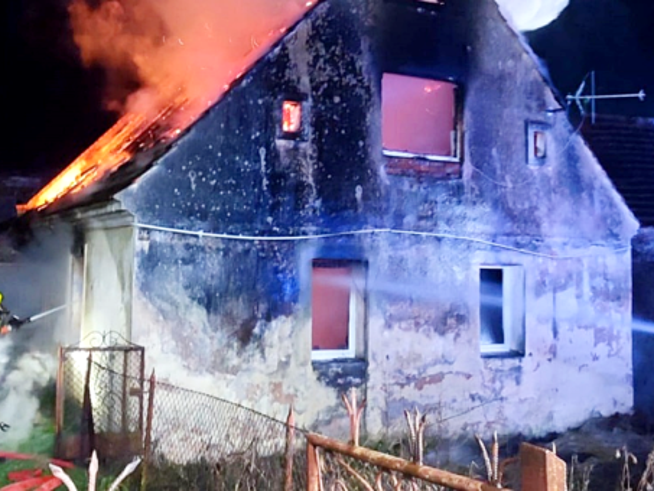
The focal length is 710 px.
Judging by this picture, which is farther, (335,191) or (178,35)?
(178,35)

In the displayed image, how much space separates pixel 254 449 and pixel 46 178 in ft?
27.2

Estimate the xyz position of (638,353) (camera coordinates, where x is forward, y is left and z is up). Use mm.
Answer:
(12761, -5459, -1888)

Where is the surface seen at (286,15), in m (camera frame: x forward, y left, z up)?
(9.87, 0.57, 3.22)

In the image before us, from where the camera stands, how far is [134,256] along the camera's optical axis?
7908mm

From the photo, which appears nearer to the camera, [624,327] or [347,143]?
[347,143]

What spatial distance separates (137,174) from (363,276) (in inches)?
129

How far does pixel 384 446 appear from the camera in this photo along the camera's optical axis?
919 cm

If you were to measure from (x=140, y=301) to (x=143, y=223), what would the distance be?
88cm

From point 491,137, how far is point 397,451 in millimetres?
4680

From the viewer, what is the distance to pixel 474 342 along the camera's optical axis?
33.5 feet

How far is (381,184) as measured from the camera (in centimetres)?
961

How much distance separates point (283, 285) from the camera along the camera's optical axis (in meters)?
8.87

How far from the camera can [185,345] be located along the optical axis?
8.18 meters

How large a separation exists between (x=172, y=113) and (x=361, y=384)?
4.43 m

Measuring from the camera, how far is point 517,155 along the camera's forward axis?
10750mm

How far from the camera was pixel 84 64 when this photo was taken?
15173mm

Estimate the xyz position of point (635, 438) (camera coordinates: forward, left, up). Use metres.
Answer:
(10.61, -4.50, -2.81)

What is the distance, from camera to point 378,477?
3.38 metres

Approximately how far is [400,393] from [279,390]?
5.82ft

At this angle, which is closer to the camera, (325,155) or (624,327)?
(325,155)
